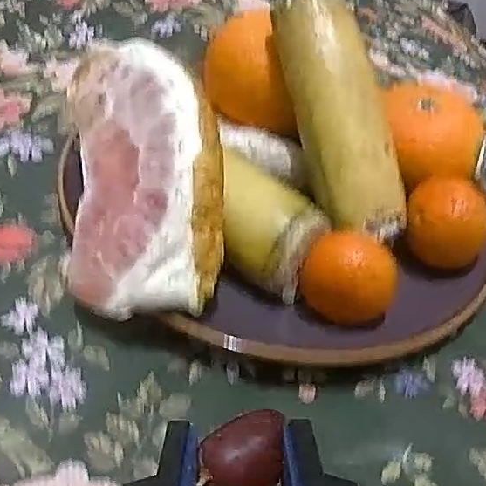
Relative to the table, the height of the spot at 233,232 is 21 mm.
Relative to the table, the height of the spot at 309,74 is 58 mm.
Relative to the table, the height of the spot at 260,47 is 50 mm.
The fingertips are 26 mm off the table.
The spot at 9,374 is 0 mm above the table.
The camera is 147 mm above the table.
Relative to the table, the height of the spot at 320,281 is 21 mm.
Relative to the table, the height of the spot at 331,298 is 17 mm.
